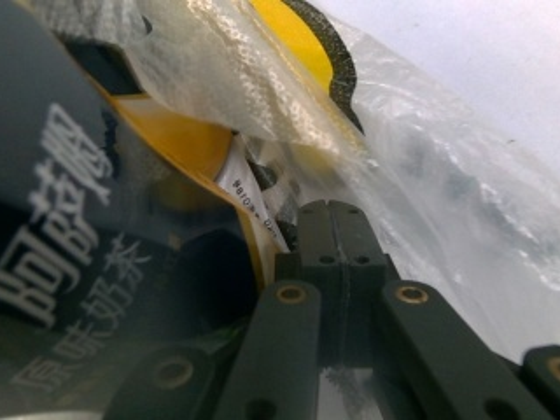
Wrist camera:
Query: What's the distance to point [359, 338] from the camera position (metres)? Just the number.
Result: 0.080
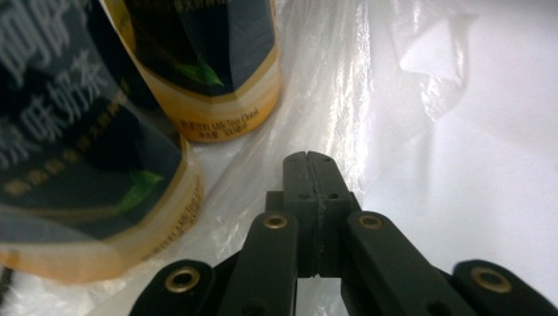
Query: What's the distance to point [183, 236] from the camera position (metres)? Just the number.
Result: 0.088
